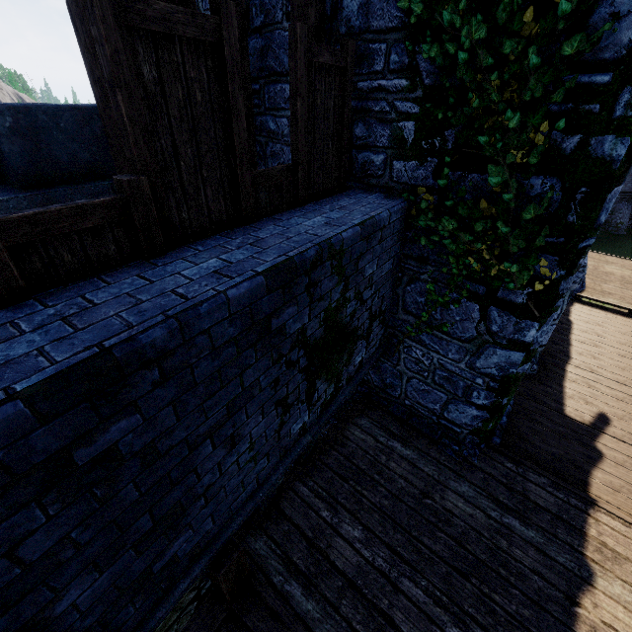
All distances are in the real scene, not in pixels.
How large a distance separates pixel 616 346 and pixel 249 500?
10020mm

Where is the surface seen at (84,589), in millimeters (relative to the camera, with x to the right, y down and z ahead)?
(-1438, 1696, 1963)

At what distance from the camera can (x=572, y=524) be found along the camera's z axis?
461 centimetres

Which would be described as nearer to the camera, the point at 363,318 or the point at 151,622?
the point at 151,622

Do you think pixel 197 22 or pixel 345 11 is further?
pixel 345 11

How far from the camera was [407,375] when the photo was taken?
582 centimetres

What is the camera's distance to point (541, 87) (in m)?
3.05

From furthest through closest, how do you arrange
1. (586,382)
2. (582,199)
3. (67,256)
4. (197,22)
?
(586,382) > (582,199) > (197,22) > (67,256)

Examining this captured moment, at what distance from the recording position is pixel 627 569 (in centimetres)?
416

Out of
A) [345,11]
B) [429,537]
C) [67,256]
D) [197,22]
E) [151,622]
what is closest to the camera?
[67,256]

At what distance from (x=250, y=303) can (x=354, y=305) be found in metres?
1.91

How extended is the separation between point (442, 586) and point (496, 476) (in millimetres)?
1976

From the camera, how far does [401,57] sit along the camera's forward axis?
12.5 ft

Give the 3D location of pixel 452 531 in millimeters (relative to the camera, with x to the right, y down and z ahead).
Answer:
(1946, 3070, 4496)

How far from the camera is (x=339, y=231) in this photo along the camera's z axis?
10.5ft

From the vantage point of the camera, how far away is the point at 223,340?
2246 millimetres

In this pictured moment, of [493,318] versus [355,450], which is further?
[355,450]

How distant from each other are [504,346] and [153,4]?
503 centimetres

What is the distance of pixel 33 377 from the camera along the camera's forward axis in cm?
144

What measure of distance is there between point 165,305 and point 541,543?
574 cm

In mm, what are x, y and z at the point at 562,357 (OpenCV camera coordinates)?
(6152, 1048, 7891)

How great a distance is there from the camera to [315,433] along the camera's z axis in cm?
420

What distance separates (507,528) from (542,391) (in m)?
3.55
